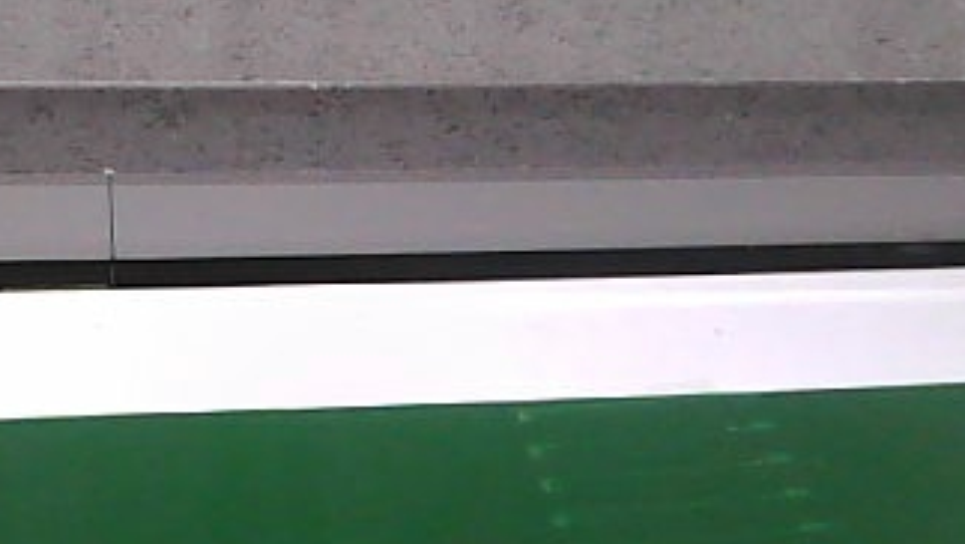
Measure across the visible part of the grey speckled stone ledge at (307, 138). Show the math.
True span ≈ 3.6 cm
Edge pixels: (307, 89), (307, 176)
Apparent span = 176 - 89 = 87 px
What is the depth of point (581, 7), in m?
0.628
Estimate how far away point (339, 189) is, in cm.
60.6
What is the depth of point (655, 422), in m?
0.458
